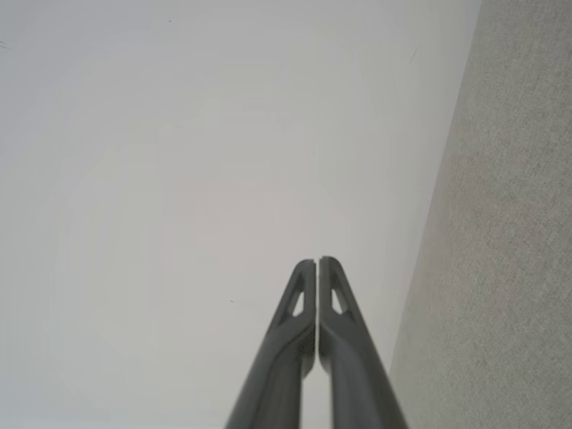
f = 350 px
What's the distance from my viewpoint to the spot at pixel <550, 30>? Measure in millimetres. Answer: Approximately 192 mm.
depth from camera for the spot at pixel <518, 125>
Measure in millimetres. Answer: Approximately 221 mm.
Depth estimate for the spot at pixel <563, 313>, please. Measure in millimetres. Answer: Approximately 174 mm.
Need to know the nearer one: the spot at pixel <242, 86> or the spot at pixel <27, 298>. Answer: The spot at pixel <242, 86>.
